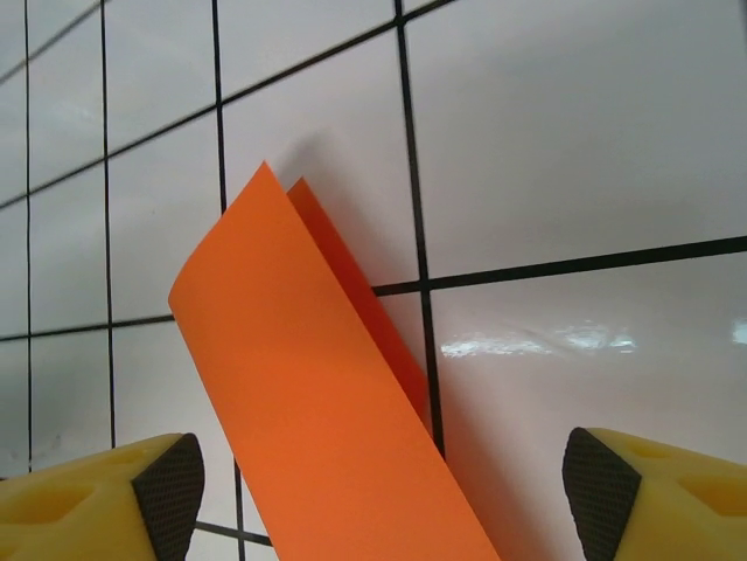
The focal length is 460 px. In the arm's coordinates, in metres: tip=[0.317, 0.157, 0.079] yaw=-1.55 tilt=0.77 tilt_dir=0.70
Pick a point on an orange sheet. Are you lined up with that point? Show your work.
Orange sheet: pixel (348, 478)
Going straight down, the gripper lands at: (488, 410)
Error right in the image ≈ -0.046 m
Error up in the image ≈ -0.024 m
Image right, in the arm's axes = (cos(yaw), sin(yaw)) = (cos(-1.55), sin(-1.55)) = (0.021, -1.000)
Image up, in the arm's axes = (-sin(yaw), cos(yaw)) = (1.000, 0.021)
Move = error right * image right + error up * image up = -0.046 * (0.021, -1.000) + (-0.024) * (1.000, 0.021) = (-0.025, 0.045) m
New position = tip + move = (0.317, 0.157) + (-0.025, 0.045) = (0.292, 0.202) m
Distance to move = sqrt((-0.025)^2 + 0.045^2) = 0.051 m
Lined up (within 0.02 m)? 0.051 >= 0.02, so no
